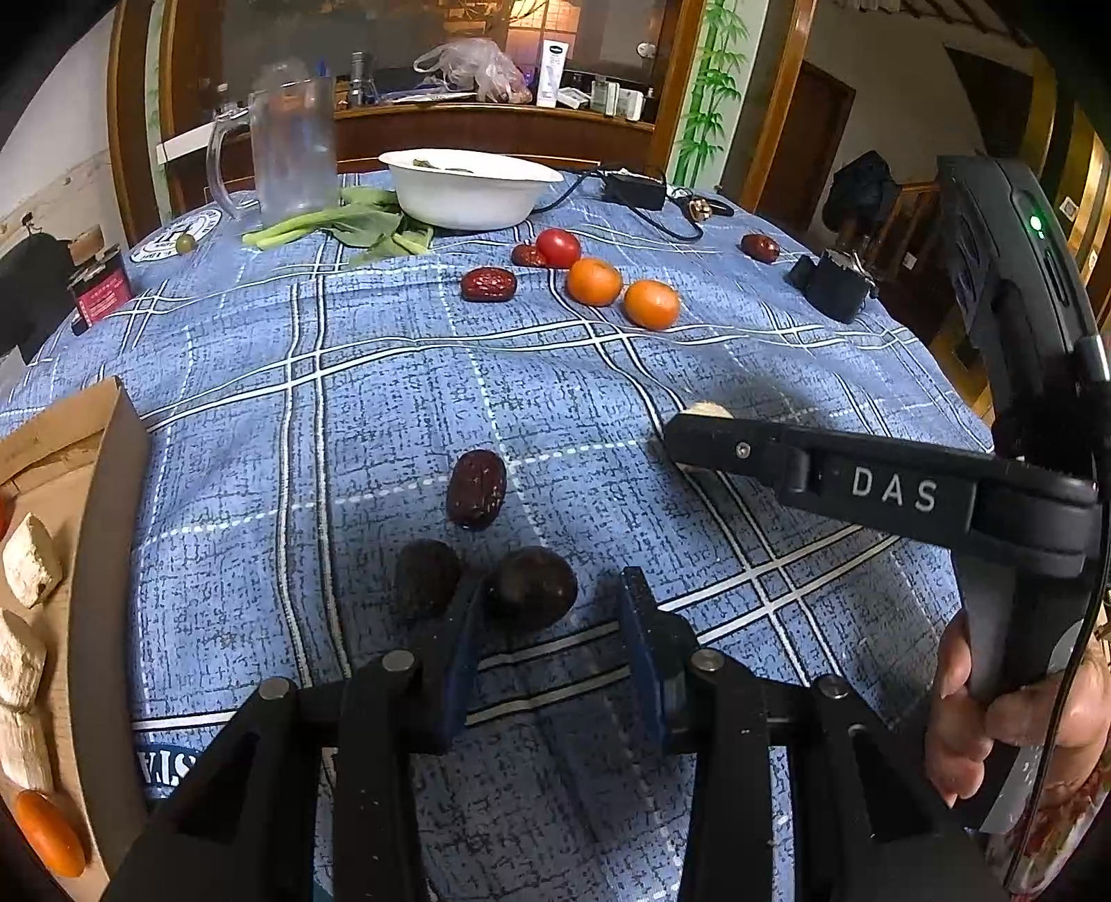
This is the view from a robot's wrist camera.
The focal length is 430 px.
If both were the same real size, which would look smaller in the photo: the dark date near (x=476, y=486) or the red date near (x=487, y=283)? Answer in JSON.

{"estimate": "the red date"}

First claim: the red date near (x=487, y=283) is not nearer the camera than the dark date near (x=476, y=486). Second claim: the dark date near (x=476, y=486) is not nearer the camera than the red date near (x=487, y=283). Which is accurate, the first claim or the second claim? Answer in JSON.

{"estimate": "the first claim"}

